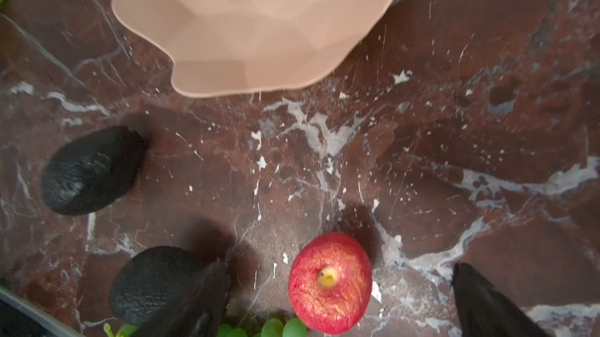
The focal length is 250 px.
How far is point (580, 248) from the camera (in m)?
0.16
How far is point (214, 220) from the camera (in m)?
0.24
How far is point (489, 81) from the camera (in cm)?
18.5
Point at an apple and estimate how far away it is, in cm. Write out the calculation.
Position in the image: (331, 267)
Edges: (291, 270), (370, 294)
Size in pixels = sqrt((370 - 291)^2 + (294 - 270)^2) = 83 px
Physical size: about 5.4 cm
Depth = focal length * physical size / size in pixels = 250 * 5.4 / 83 = 16.3 cm
